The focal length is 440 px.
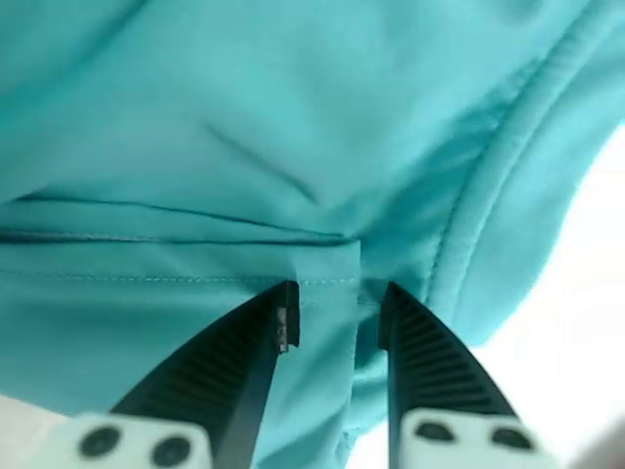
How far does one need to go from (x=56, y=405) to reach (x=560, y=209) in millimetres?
161

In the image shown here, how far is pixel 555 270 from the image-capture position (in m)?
0.137

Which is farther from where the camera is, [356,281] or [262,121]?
[356,281]

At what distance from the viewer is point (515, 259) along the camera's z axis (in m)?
0.129

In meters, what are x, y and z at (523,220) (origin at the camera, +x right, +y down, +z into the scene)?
(0.056, -0.004, 0.124)

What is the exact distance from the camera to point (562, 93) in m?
0.109

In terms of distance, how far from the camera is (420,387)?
0.090m

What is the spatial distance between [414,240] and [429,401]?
0.050 metres

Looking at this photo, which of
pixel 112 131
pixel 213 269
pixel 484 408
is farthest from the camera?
pixel 213 269

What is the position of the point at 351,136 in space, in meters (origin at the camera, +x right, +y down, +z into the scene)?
(0.007, -0.024, 0.109)

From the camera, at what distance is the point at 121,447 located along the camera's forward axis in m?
0.070

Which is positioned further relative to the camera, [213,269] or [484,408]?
[213,269]

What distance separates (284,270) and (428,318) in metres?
0.042

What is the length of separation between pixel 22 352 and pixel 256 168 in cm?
8.9

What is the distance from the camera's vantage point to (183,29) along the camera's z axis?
9.4 centimetres

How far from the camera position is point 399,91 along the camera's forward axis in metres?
0.104

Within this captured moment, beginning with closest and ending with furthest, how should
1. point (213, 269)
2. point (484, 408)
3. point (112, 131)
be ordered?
point (484, 408), point (112, 131), point (213, 269)

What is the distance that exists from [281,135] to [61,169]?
55 mm

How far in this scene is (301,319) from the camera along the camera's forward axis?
0.132 m

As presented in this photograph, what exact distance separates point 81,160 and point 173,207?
0.080ft

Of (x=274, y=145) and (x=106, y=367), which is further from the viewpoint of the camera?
(x=106, y=367)

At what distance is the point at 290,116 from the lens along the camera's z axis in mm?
105

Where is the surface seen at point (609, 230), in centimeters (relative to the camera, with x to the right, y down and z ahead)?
(8.6, -0.1, 13.2)
